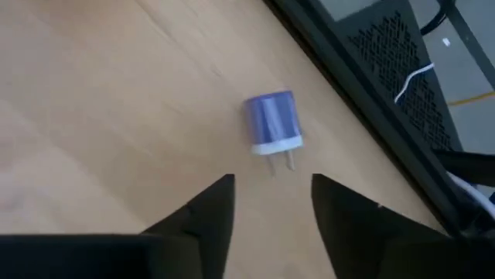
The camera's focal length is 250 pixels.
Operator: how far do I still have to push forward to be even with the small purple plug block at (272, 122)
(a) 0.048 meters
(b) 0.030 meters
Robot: (a) 0.048 meters
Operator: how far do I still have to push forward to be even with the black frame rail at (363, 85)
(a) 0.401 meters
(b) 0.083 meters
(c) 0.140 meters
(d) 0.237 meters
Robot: (b) 0.083 meters
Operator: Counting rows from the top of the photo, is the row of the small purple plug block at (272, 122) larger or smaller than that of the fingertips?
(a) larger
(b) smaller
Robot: (b) smaller
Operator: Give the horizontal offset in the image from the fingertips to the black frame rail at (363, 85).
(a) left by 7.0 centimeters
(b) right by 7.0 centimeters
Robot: (b) right by 7.0 centimeters
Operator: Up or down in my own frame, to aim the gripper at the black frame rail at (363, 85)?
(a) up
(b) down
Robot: (a) up
